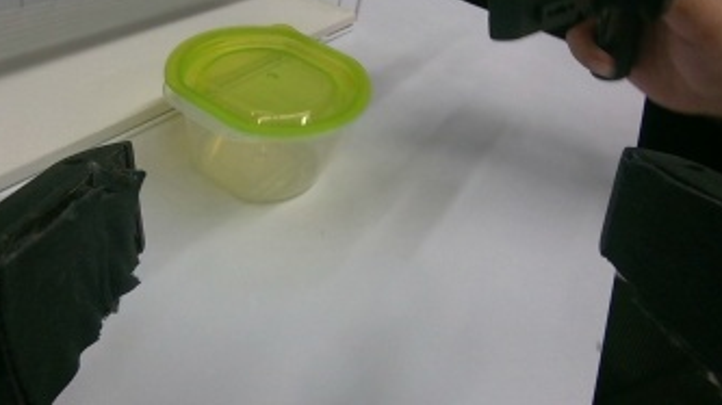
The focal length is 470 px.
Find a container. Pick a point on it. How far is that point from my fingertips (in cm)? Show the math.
Where the fingertips would meet: pixel (367, 176), depth ≈ 11.4 cm
Container: pixel (267, 109), depth ≈ 23.0 cm
Ahead = object depth - fingertip depth = 23.0 - 11.4 = 11.6 cm
Right of the fingertips ≈ -3.9 cm
Down from the fingertips ≈ -2.5 cm
Straight-line distance = sqrt(ahead^2 + right^2 + down^2) = sqrt(11.6^2 + (-3.9)^2 + (-2.5)^2) = 12.5 cm
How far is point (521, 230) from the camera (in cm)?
28.2
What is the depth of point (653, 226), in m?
0.077
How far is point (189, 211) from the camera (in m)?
0.246
